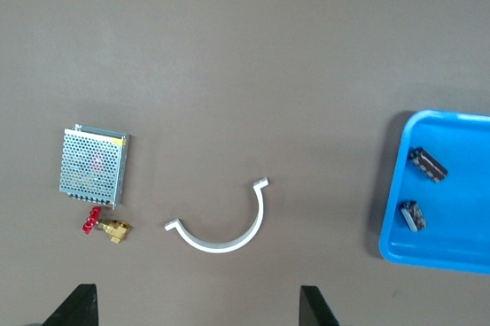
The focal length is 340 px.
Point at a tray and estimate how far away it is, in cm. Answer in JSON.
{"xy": [460, 239], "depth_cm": 60.7}
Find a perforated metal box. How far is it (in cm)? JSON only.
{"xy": [94, 157], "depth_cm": 57.5}
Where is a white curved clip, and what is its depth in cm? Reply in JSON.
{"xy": [213, 248], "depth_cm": 61.5}
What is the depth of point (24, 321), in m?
0.68
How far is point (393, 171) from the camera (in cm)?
59.1
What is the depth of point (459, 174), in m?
0.58
